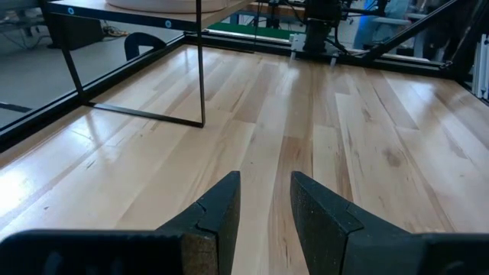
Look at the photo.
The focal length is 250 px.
How far left or right, up or down, and forward or back must the fingertips move to reach the shelf board at 131,15 (cm)? 14.4 cm to the left / 9.4 cm up / 22.0 cm forward.
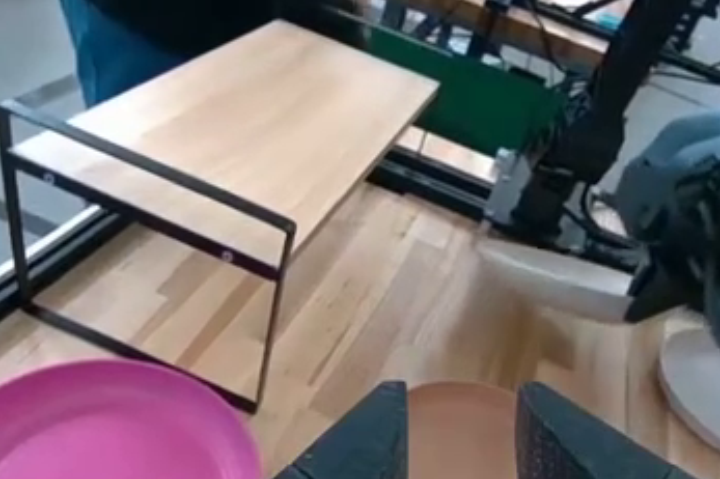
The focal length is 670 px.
How far left or right, up or down, and forward or back must the fingertips move to reach the magenta plate at 98,453 (cm)? 21.8 cm to the left / 19.5 cm down / 28.5 cm forward.
